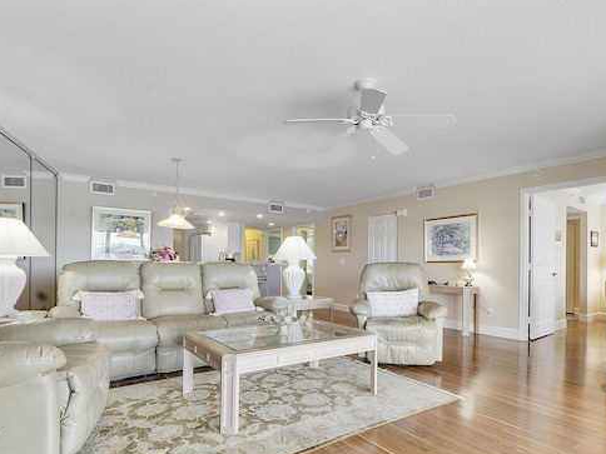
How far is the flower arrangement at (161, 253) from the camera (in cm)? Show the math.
Opposite edges: (147, 254), (178, 254)
Real size ≈ 39.2 cm
Size in pixels = 178 - 147 = 31 px
Focal length ≈ 350 px
Distance from the camera = focal length * real size / size in pixels = 350 * 39.2 / 31 = 442.6 cm
